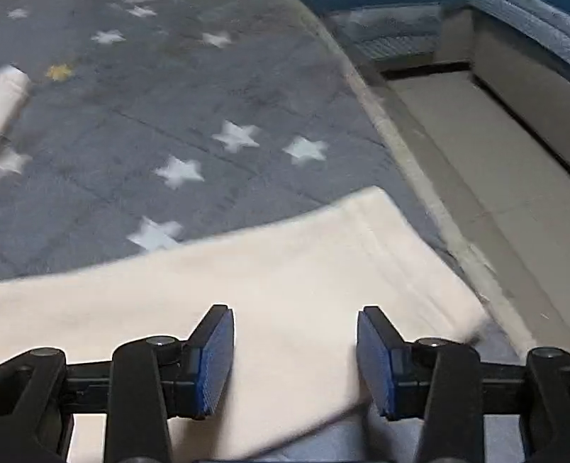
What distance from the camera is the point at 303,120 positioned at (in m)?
0.280

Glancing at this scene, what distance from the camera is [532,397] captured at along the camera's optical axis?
77 mm

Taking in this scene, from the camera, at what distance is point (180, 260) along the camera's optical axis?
198 mm

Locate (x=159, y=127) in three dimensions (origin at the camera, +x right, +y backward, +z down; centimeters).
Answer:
(-6.8, -27.6, -5.6)

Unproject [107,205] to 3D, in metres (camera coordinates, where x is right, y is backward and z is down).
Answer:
(-0.081, -0.231, -0.011)

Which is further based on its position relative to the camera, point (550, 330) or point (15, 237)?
point (15, 237)

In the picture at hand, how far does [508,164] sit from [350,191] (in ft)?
4.006

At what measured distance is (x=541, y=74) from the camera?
1.257 m

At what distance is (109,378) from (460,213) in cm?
18.6

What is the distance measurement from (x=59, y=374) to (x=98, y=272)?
4.62 inches

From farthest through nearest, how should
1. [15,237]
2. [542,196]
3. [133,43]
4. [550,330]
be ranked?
[542,196], [133,43], [15,237], [550,330]

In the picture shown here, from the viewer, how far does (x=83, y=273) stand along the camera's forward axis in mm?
194

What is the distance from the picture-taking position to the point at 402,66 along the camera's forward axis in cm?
155.4

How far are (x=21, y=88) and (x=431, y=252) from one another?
26.4 cm

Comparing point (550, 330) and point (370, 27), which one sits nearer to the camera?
point (550, 330)

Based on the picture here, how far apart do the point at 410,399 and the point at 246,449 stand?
0.250 ft

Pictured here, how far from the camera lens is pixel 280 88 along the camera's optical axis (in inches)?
11.96

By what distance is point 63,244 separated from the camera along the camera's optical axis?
0.214 m

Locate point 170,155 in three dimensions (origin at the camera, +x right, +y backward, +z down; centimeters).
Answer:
(-5.7, -25.8, -3.7)

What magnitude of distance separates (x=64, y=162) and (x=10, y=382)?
0.199m

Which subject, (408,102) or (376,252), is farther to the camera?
(408,102)

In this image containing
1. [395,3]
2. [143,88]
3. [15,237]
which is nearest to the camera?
[15,237]

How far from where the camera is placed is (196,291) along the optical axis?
185 millimetres
